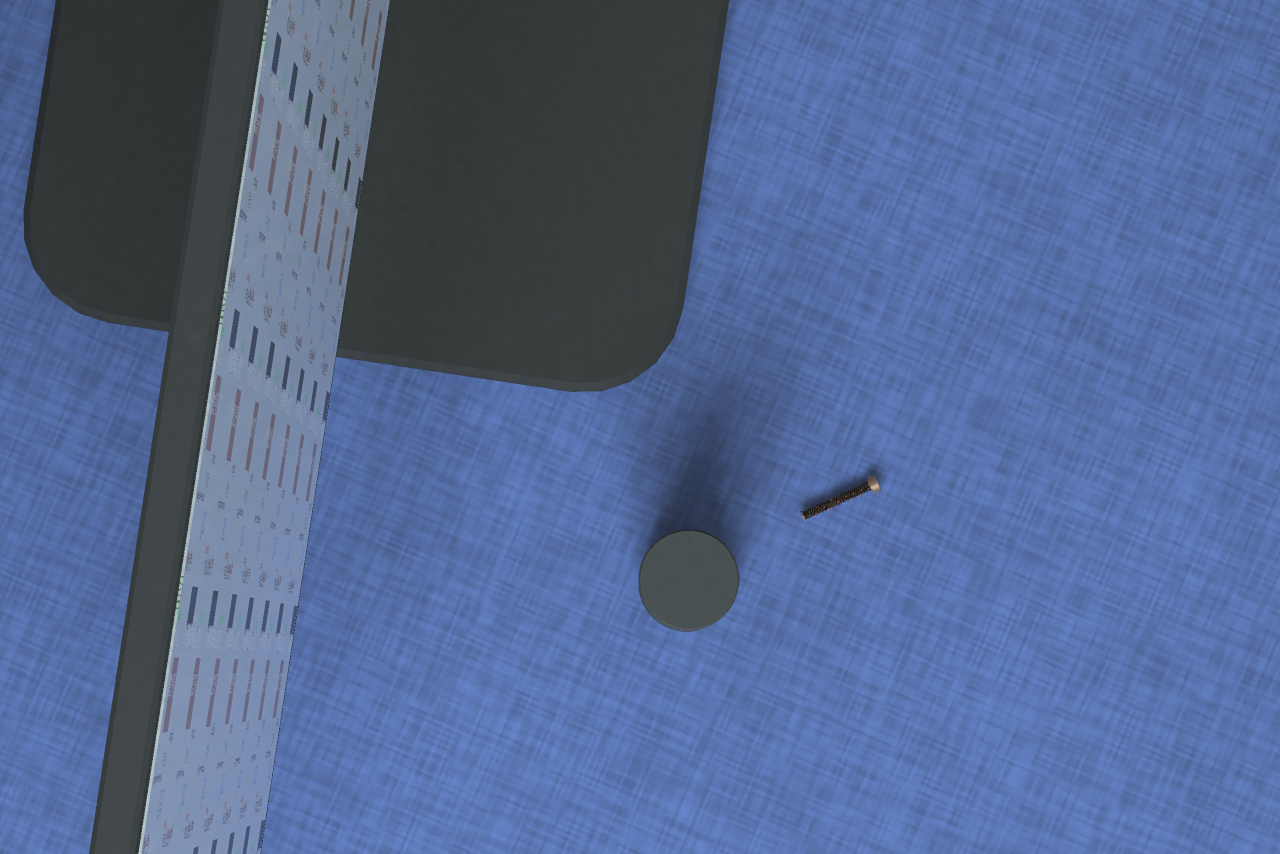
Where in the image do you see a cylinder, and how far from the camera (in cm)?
(688, 580), 139.6 cm

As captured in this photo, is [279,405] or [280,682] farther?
[280,682]

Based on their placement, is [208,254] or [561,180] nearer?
[208,254]

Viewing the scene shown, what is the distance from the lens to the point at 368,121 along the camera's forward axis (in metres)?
1.357

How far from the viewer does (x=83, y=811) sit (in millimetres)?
1455

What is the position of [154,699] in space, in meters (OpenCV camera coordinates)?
(-0.086, 0.048, 1.008)

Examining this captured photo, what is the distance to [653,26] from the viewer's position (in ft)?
4.770

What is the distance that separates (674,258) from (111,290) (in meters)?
0.143

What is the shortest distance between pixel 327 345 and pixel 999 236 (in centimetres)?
21.4

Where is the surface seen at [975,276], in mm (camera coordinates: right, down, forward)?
(86, -39, 1461)

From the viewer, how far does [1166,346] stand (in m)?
1.460

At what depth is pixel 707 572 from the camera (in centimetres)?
139.6

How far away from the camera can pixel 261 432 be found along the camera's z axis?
1.157m

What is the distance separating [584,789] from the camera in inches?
57.30

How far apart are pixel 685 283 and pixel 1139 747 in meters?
0.166

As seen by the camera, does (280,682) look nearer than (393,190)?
Yes

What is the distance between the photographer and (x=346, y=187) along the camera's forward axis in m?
1.312

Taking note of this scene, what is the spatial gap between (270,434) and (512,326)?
271mm
